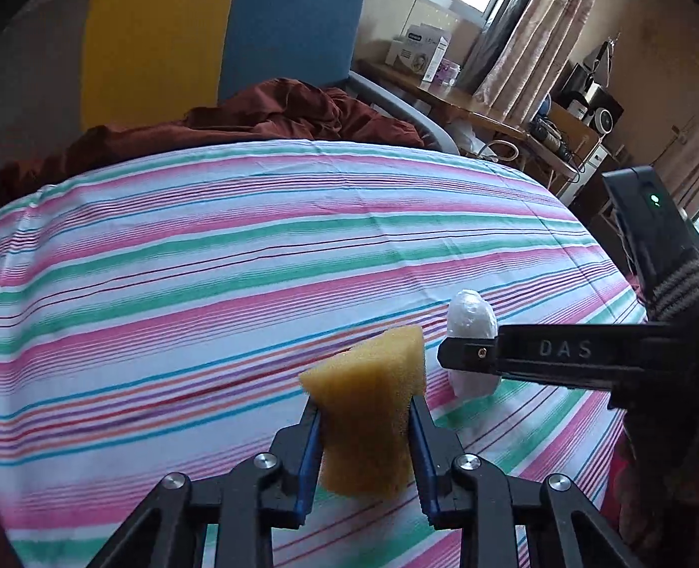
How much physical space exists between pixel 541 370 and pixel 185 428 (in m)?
0.175

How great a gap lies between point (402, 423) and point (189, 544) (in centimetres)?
8.6

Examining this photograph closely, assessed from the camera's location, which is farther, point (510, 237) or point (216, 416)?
point (510, 237)

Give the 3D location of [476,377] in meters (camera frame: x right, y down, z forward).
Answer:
(0.074, 0.053, 0.164)

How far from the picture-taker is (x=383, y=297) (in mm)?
226

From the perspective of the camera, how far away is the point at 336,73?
2.467 ft

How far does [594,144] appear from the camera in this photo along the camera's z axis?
131.4 centimetres

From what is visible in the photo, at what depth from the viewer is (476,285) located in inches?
10.56

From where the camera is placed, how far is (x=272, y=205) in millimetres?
262

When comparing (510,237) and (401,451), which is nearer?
(401,451)

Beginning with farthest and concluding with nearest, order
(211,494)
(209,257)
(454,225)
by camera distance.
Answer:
1. (454,225)
2. (209,257)
3. (211,494)

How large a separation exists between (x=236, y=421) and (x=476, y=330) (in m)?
0.143

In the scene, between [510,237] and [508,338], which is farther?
[510,237]

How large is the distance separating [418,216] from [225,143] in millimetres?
246

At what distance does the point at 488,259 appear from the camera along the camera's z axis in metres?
0.304

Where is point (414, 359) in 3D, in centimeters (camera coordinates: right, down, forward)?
(2.6, 3.0, 12.0)

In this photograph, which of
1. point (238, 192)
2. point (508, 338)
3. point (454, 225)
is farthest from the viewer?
point (454, 225)

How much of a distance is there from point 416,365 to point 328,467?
0.056m

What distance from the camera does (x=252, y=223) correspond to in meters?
0.240

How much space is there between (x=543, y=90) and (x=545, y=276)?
1524 mm

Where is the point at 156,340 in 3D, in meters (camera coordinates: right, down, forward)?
(-0.115, 0.030, 0.155)

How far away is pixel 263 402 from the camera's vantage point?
0.499 ft

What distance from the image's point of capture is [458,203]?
368mm
